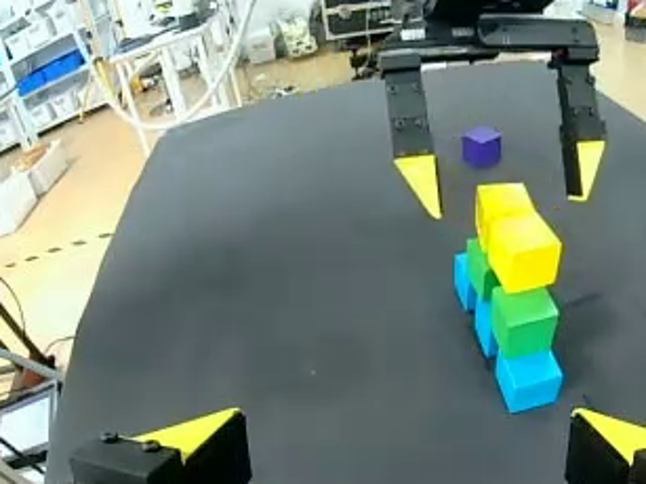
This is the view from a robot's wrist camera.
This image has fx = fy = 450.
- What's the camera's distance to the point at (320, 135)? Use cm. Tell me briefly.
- The range from the camera to the point at (320, 135) is 55.9 centimetres.
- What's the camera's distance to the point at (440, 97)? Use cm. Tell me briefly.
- The range from the camera to the point at (440, 97) is 59.2 centimetres.
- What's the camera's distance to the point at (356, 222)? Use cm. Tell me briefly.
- The range from the camera to the point at (356, 222) is 40.1 centimetres.
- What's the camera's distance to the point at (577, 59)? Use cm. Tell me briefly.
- The range from the camera to the point at (577, 59) is 21.6 centimetres.
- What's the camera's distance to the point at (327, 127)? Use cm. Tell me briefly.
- The range from the camera to the point at (327, 127) is 57.2 centimetres.
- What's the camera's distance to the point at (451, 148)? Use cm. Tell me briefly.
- The range from the camera to the point at (451, 148) is 47.4 centimetres.
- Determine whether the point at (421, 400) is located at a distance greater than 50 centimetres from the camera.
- no
